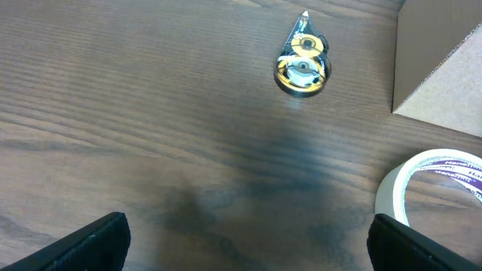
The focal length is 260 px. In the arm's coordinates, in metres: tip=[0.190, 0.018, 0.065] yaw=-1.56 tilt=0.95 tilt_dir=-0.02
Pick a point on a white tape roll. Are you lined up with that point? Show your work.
White tape roll: at (454, 163)
Going straight down, the gripper lands at: (240, 246)
Error right in the picture ≈ 0.144 m
Error up in the picture ≈ 0.052 m
Picture right, in the arm's axes = (cos(yaw), sin(yaw)) = (cos(-1.56), sin(-1.56)) = (0.011, -1.000)
Picture up, in the arm's axes = (-sin(yaw), cos(yaw)) = (1.000, 0.011)
Move = error right × picture right + error up × picture up = 0.144 × (0.011, -1.000) + 0.052 × (1.000, 0.011) = (0.054, -0.143) m
Target = tip + move = (0.190, 0.018) + (0.054, -0.143) = (0.244, -0.125) m
Distance to move = √(0.054² + (-0.143)²) = 0.153 m
Lined up (within 0.02 m)? 0.153 ≥ 0.02, so no
